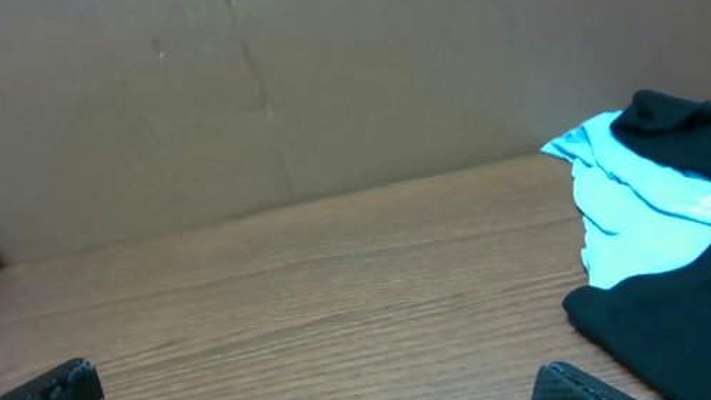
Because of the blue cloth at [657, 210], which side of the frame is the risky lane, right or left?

right

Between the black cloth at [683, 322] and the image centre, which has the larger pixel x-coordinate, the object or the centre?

the object

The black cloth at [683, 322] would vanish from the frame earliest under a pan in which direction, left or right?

left

